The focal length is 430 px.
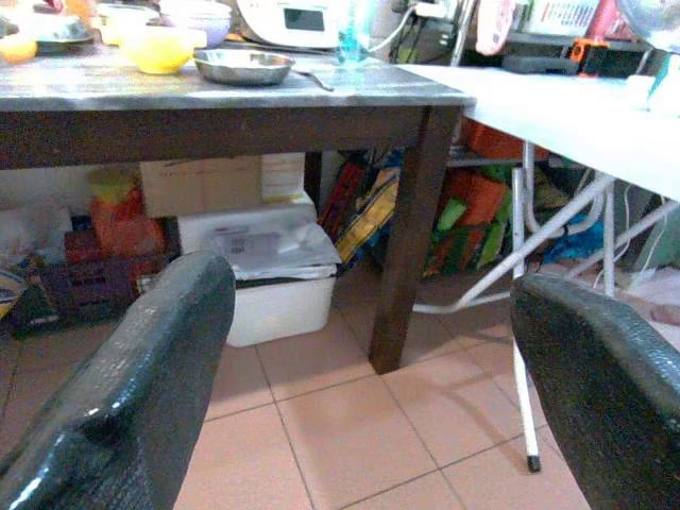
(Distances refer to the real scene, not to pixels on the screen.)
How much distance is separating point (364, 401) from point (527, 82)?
825mm

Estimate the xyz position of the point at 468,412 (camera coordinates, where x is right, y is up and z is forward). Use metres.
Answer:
(0.302, -0.383, 1.048)

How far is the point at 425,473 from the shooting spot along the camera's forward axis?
913 millimetres

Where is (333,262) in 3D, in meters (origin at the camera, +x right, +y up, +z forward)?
(-0.028, -0.020, 1.116)

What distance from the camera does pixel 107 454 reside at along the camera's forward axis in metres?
0.054

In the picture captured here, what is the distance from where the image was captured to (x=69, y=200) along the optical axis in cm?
113.9

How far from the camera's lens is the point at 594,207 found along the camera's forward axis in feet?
3.445

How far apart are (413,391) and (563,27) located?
107.6 cm

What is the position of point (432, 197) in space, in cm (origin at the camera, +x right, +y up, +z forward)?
(18.0, 11.8, 87.3)

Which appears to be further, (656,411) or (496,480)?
(496,480)

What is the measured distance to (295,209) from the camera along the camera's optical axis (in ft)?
4.028

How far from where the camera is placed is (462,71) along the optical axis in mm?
1001

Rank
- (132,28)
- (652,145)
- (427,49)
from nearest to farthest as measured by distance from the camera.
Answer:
(652,145), (132,28), (427,49)

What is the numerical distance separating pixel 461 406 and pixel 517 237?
434mm

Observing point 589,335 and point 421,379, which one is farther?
point 421,379

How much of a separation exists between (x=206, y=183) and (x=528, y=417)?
963mm

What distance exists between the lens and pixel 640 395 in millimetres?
61

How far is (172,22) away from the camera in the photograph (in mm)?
851

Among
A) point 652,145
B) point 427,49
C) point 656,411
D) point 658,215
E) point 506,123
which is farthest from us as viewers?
point 427,49

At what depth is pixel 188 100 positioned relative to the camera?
57.4 cm

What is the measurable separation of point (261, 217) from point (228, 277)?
1126 mm

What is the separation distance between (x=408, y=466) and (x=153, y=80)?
0.876m

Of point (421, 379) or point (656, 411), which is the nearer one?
point (656, 411)
